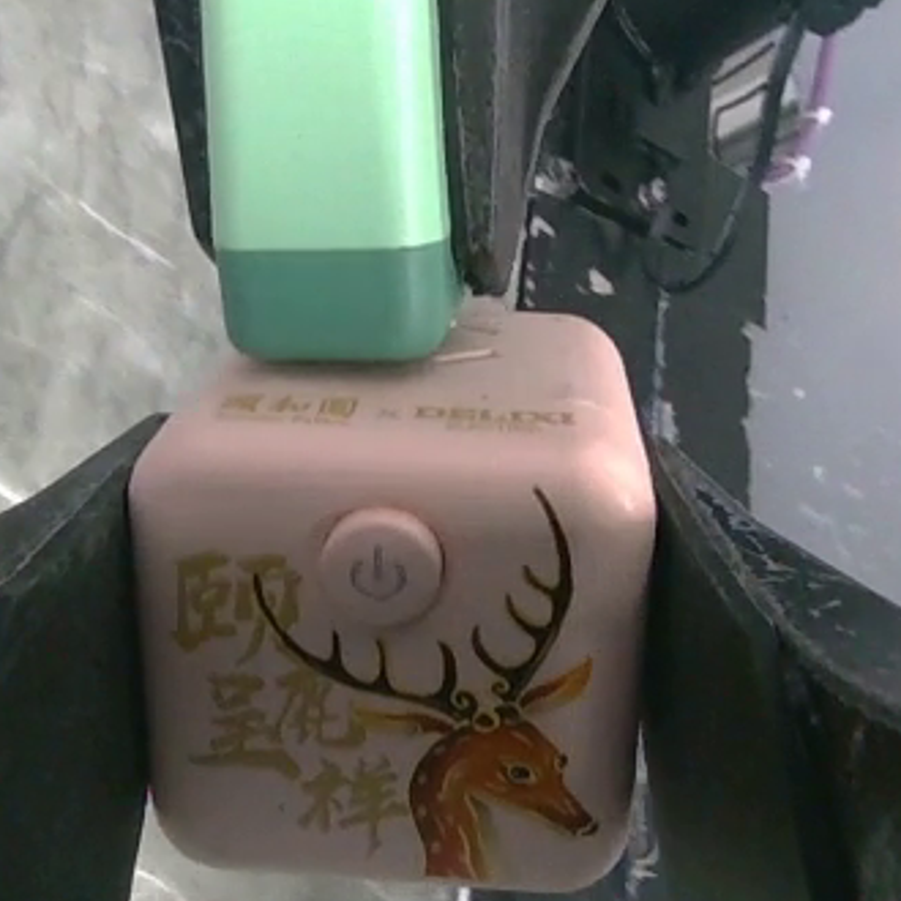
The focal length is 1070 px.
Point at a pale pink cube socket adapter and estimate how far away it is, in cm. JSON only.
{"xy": [397, 555], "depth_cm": 10.8}
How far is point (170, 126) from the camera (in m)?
0.31
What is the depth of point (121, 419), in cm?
28.3
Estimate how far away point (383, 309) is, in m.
0.12
